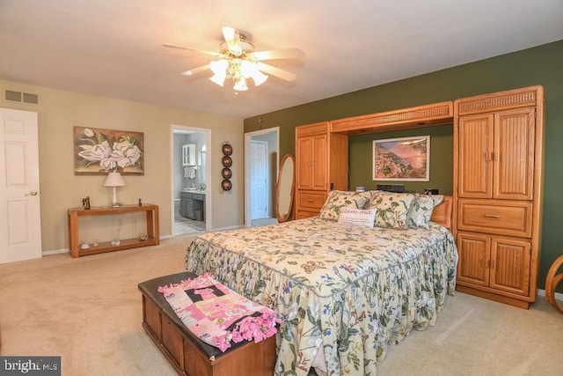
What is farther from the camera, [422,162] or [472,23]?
[422,162]

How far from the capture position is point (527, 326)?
7.79ft

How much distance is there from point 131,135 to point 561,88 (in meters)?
5.77

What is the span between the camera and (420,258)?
2420 mm

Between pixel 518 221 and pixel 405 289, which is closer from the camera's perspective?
pixel 405 289

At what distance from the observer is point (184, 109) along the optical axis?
223 inches

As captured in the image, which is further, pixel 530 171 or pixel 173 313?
pixel 530 171

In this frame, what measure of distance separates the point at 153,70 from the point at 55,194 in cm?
263

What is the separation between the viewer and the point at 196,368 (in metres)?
1.60

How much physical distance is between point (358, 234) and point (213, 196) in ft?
13.6

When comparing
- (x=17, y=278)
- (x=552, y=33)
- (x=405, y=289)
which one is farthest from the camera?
(x=17, y=278)

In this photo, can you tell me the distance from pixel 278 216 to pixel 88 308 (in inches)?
124

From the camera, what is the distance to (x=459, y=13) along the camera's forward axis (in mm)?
2289

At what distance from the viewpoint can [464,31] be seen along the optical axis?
2.57 metres

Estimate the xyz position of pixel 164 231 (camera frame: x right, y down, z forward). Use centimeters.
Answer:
(-225, 83, 559)

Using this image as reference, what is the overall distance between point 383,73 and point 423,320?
9.26 ft

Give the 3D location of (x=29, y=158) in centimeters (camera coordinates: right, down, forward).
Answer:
(-356, -42, 409)

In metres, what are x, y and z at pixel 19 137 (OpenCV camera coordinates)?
(-3.62, -0.69, 4.00)

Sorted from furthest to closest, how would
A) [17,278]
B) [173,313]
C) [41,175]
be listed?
[41,175], [17,278], [173,313]

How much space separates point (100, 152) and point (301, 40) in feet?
12.7

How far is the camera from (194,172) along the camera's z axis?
27.2ft

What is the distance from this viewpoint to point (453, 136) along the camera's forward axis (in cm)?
332

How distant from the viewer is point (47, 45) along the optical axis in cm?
284
